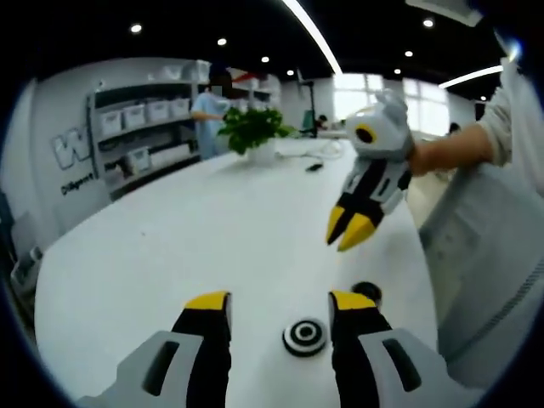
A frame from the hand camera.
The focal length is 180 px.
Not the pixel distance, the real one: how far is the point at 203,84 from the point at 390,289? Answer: Around 296 centimeters.
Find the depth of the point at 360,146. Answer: Around 20 centimeters.
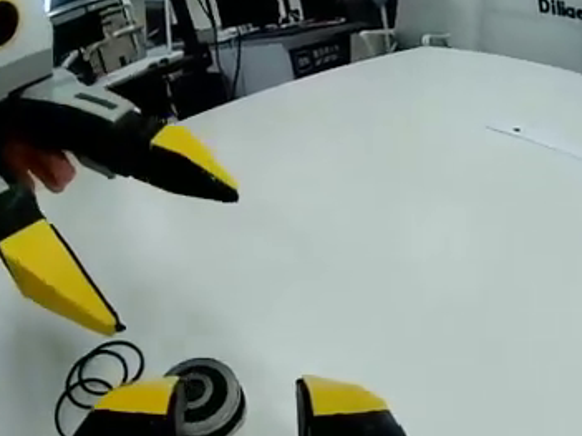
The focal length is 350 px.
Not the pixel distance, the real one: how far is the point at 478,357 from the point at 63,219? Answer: Around 42 centimeters.
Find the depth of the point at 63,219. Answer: Around 35 centimeters.
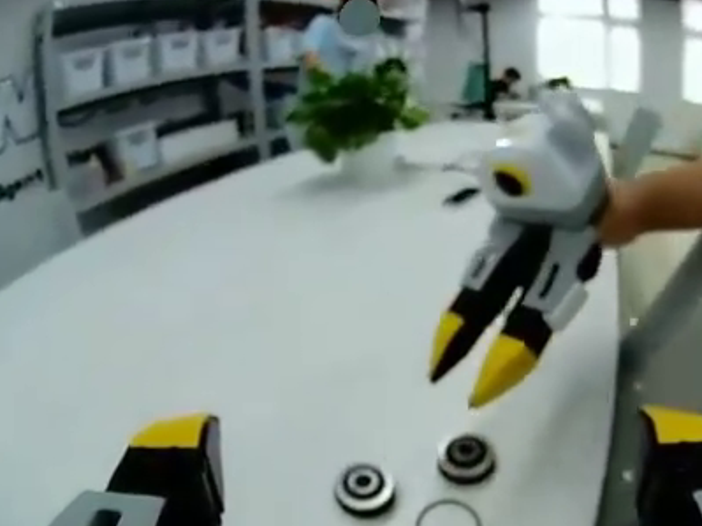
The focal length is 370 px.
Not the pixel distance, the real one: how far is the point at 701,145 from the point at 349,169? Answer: Around 528 centimeters.
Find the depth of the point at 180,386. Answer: Around 37 centimeters.
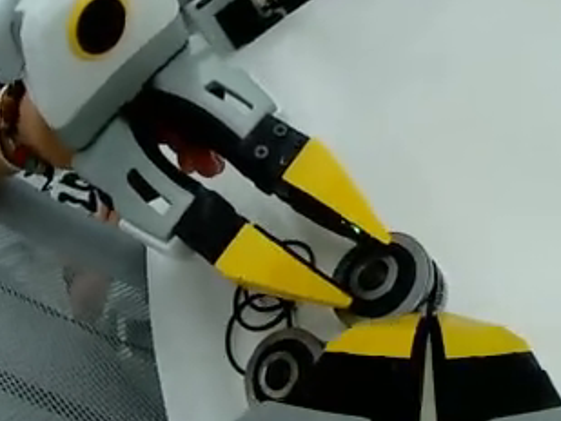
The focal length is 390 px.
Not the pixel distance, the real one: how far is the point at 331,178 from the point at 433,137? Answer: Around 8 centimeters.
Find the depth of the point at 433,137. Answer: Around 19 centimeters.
